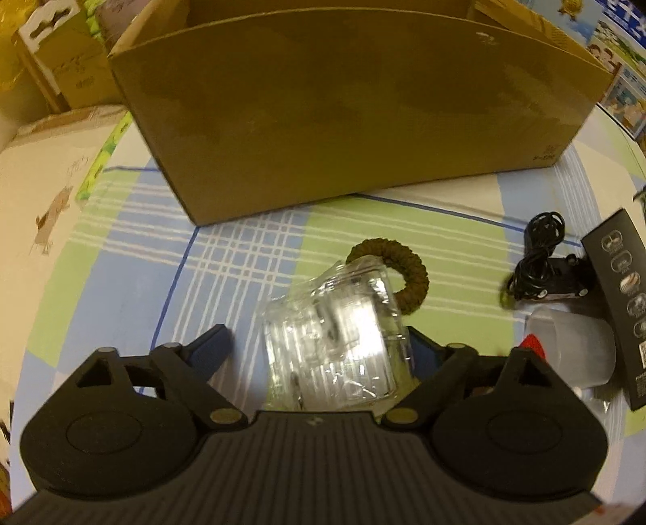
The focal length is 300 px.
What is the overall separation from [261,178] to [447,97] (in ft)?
0.37

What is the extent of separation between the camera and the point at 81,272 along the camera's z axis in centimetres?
17.2

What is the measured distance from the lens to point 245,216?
195 millimetres

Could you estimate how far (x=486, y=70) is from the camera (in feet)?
0.38

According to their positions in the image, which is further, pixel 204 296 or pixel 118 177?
pixel 118 177

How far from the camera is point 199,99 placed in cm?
10.5

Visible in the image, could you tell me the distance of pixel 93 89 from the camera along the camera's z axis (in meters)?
0.66

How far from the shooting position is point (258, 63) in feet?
0.32

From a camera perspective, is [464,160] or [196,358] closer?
[196,358]

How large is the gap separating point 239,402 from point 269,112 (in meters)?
0.14

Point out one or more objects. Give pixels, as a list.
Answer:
- clear plastic packet [331, 335]
- brown coiled ring [398, 269]
- black cable [537, 259]
- frosted cup [573, 347]

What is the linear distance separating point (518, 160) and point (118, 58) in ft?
0.91

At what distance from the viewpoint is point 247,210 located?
0.613 feet

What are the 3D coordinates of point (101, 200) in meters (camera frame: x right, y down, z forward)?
(-0.179, -0.048, 0.201)

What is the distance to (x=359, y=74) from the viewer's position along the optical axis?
11.3cm

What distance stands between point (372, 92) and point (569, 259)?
183 mm

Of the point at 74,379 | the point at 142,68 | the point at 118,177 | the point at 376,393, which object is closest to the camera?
the point at 74,379

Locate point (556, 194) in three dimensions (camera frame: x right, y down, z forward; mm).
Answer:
(229, -62, 216)
